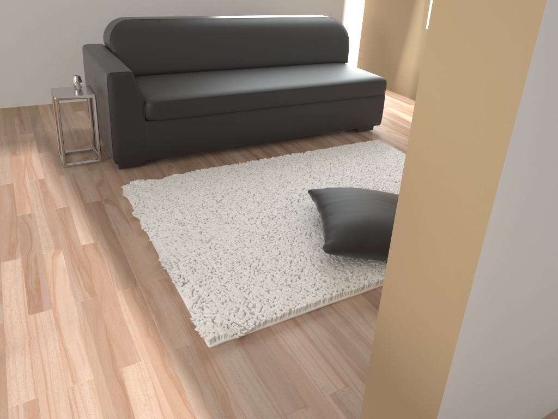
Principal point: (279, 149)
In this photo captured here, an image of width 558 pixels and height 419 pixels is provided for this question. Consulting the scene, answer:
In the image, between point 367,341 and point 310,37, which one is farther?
point 310,37

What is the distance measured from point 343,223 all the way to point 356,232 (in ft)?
0.27

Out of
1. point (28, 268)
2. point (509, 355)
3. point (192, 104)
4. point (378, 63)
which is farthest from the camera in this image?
point (378, 63)

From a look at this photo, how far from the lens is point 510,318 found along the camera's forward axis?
1191mm

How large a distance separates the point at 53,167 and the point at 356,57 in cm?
378

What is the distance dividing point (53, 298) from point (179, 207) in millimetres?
824

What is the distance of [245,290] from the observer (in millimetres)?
2041

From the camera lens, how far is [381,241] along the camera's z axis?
222 cm

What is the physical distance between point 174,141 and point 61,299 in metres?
1.40

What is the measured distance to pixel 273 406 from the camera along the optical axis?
1.57m

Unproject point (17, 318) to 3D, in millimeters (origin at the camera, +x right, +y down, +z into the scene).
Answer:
(-1013, 653, 1859)

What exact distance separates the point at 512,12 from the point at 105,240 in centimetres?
210

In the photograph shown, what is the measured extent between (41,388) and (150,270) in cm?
68

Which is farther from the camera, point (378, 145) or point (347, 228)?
point (378, 145)

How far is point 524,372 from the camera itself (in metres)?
1.37

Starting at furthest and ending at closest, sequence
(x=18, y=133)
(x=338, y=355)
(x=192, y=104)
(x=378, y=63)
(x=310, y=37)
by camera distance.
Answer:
(x=378, y=63) → (x=310, y=37) → (x=18, y=133) → (x=192, y=104) → (x=338, y=355)

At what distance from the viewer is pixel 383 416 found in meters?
1.39

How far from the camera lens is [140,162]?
10.3ft

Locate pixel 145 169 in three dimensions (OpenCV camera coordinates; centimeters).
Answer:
(-88, 13, 314)

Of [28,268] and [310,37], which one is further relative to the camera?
[310,37]

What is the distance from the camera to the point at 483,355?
3.91 ft

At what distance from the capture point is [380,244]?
222cm

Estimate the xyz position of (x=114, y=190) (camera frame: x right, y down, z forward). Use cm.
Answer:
(-98, 24, 286)
